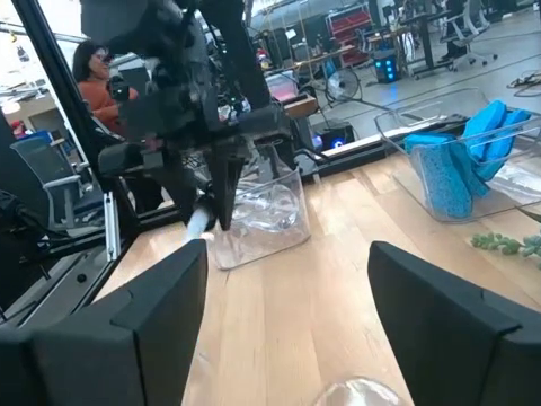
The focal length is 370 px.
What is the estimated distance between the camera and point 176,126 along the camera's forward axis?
0.992 feet

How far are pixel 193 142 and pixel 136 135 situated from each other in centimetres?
4.9

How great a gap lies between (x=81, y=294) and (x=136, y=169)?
0.386m

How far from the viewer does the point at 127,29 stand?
0.265m

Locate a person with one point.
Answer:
[96,68]

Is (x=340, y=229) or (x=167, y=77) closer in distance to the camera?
(x=167, y=77)

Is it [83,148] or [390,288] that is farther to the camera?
[83,148]

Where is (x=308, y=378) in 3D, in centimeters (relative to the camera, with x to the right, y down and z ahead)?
(3.1, 14.4, 29.8)

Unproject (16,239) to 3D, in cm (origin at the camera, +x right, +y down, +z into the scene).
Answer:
(-60.3, 8.7, 82.3)

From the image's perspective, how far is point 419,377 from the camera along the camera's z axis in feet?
0.268

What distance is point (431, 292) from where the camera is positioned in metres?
0.077

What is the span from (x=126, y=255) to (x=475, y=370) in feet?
2.350

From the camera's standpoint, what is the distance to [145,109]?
28.9 cm

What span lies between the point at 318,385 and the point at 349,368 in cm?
2.9

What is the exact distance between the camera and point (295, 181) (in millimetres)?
537

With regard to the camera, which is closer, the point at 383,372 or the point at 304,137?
the point at 383,372

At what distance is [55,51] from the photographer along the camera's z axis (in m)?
0.666

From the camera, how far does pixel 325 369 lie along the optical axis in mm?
303
